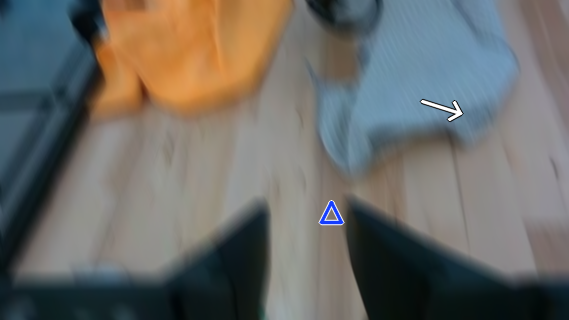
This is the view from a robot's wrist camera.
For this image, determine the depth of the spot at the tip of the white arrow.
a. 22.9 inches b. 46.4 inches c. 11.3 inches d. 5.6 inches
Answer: c
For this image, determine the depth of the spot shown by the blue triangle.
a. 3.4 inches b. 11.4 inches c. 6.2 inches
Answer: b
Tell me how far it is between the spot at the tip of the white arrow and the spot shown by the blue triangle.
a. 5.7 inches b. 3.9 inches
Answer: a
